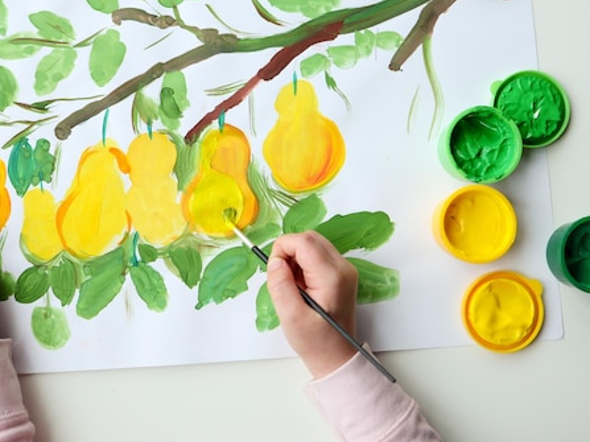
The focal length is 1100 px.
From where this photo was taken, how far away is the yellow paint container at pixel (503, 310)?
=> Roughly 69.6 cm
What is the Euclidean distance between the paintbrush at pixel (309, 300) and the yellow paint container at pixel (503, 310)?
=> Roughly 13.0 cm
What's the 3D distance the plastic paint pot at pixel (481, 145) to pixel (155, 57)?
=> Roughly 21.5 cm
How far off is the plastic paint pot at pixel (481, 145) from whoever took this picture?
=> Roughly 69.7 cm
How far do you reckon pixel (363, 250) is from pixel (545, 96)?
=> Roughly 15.4 cm
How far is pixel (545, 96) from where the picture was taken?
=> Roughly 70.7 cm
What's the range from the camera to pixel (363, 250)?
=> Roughly 69.9 cm
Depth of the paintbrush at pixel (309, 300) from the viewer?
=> Roughly 66.5 cm
